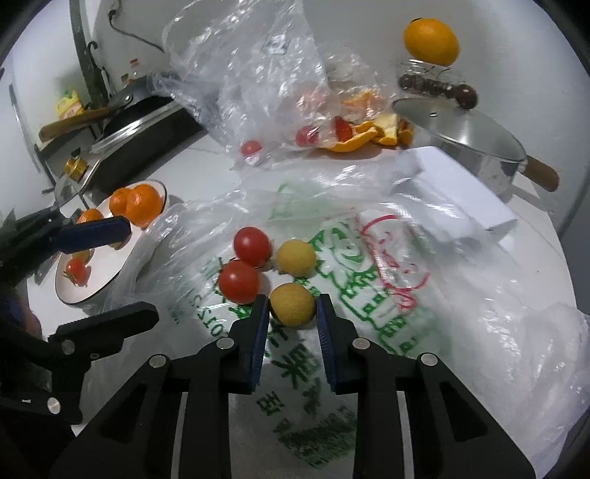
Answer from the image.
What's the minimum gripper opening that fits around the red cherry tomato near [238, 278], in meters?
0.026 meters.
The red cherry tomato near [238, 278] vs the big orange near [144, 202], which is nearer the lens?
The red cherry tomato.
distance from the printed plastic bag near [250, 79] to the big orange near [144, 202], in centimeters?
18.6 centimeters.
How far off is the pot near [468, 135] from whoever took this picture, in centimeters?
16.5 centimeters.
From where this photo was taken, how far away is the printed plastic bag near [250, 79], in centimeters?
21.9 centimeters.
